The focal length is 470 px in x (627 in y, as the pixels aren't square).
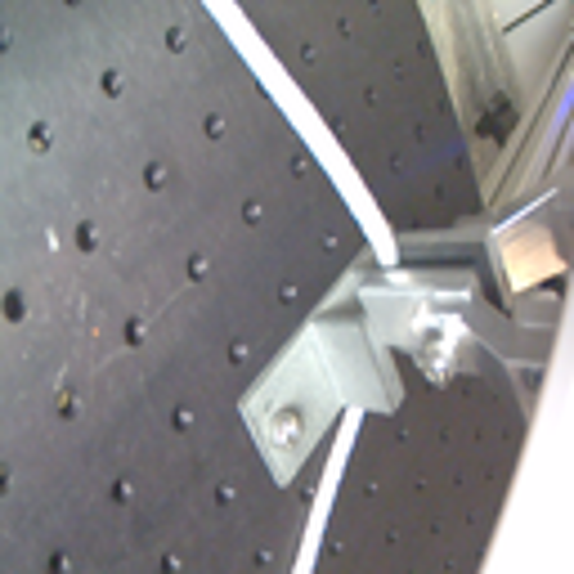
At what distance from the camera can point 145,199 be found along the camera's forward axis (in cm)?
12.8

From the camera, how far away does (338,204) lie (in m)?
0.172

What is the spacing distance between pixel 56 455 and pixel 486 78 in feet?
1.811

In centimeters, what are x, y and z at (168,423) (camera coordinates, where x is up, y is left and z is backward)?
(-3.0, 3.3, -13.0)

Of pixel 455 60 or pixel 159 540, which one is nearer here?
pixel 159 540

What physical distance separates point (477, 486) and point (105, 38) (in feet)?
0.763

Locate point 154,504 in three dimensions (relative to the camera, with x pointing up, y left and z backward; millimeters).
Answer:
(-47, 37, -127)

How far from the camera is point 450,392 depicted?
0.214m

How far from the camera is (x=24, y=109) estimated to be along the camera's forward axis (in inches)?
4.25

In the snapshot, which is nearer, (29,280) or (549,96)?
(29,280)

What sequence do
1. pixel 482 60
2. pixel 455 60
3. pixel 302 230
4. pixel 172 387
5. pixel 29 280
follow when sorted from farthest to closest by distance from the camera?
pixel 482 60, pixel 455 60, pixel 302 230, pixel 172 387, pixel 29 280

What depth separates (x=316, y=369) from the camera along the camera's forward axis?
0.525 ft

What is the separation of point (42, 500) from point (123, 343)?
0.127ft

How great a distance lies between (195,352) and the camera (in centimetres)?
13.6

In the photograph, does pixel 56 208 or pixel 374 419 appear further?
pixel 374 419

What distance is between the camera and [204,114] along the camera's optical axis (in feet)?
0.459

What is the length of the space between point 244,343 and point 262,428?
21mm

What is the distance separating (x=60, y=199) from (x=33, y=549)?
70 millimetres

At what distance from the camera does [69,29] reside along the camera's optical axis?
0.377 feet

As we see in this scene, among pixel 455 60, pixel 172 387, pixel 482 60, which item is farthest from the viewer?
pixel 482 60

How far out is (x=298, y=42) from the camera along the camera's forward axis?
6.43 inches

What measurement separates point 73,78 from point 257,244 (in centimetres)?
6.8

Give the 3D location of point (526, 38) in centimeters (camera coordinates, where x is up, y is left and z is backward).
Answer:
(35.1, -46.0, -76.8)
